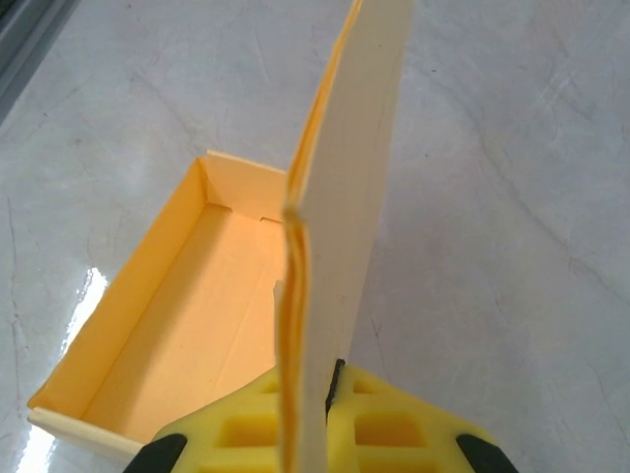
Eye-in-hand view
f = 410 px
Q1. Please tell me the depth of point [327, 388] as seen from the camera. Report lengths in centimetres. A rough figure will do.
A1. 8 cm

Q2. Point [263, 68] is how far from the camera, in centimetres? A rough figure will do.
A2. 35 cm

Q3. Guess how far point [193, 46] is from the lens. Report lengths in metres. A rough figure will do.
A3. 0.35 m

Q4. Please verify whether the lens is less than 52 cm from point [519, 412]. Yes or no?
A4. yes

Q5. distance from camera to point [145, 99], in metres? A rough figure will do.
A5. 0.31 m

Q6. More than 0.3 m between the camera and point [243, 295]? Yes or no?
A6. no

